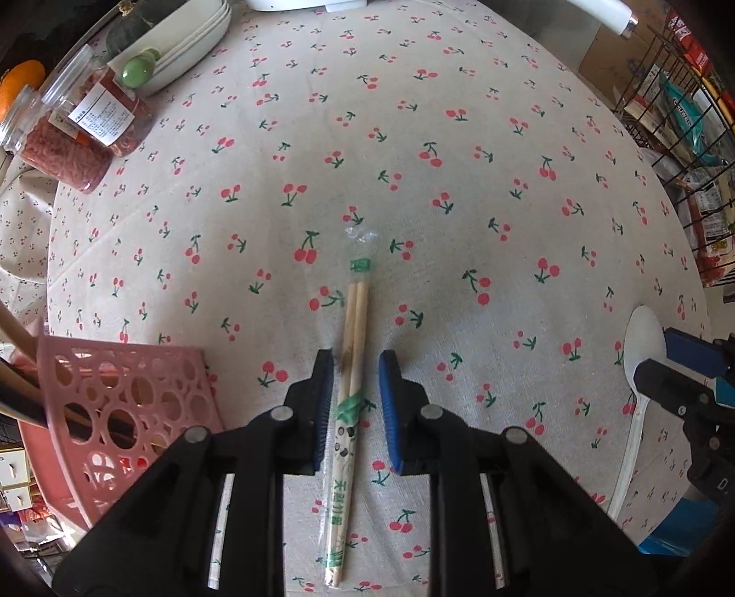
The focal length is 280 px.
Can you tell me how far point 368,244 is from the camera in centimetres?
13.6

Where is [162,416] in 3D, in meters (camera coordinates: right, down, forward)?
(-0.082, 0.054, 0.091)

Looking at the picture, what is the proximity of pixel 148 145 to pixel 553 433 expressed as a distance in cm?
35.3

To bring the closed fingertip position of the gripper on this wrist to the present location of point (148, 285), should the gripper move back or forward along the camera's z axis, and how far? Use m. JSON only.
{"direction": "forward", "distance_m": 0.019}

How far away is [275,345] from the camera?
0.133 meters

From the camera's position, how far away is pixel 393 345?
126 millimetres

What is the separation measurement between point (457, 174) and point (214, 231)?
0.141 m

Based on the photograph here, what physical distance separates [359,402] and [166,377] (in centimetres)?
9.1

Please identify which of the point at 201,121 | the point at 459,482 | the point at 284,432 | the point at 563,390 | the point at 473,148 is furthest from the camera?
the point at 201,121

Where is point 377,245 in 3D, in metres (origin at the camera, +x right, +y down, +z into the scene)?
(0.011, -0.021, 0.135)

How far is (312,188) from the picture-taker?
0.145 meters

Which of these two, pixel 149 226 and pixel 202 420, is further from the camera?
pixel 149 226

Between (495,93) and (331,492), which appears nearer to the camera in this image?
(331,492)

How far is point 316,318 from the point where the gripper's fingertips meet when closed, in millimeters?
28

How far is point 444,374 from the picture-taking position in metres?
0.120

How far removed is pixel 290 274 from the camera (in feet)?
0.454

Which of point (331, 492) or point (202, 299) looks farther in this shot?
point (202, 299)

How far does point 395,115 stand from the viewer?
0.484 feet

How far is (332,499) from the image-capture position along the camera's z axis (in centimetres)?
11.5

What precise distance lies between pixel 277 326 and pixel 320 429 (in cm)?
6.7

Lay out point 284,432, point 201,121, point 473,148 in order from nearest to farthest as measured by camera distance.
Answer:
point 284,432 < point 473,148 < point 201,121

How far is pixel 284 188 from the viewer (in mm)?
148

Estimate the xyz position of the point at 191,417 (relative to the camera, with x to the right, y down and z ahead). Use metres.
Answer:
(-0.079, 0.062, 0.109)

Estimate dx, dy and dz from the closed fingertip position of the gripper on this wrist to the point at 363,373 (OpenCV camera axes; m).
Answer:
(0.004, 0.004, -0.005)

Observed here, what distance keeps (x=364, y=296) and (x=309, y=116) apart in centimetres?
12.1

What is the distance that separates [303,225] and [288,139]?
0.202ft

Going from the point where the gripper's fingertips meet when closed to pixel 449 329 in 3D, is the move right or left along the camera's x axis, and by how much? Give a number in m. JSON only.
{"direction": "right", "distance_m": 0.044}
